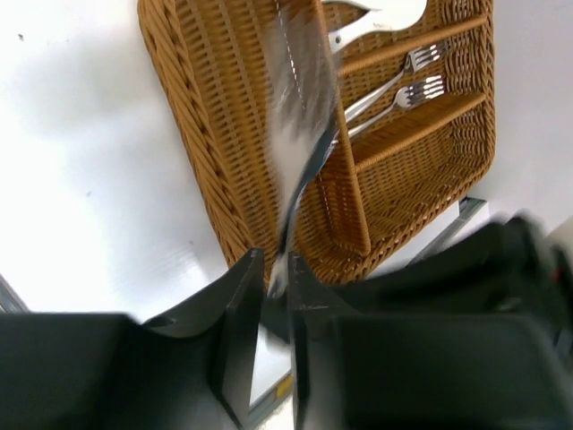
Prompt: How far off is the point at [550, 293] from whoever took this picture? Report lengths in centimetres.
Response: Close to 11 cm.

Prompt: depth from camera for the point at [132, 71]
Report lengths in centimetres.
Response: I'd say 24 cm.

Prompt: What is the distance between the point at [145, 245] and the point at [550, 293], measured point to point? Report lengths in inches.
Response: My estimate is 10 in.

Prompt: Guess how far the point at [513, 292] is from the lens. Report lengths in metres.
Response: It's 0.11 m away.

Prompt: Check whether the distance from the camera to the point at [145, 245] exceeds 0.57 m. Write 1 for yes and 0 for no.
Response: 0

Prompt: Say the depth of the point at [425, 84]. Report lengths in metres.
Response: Its depth is about 0.44 m.

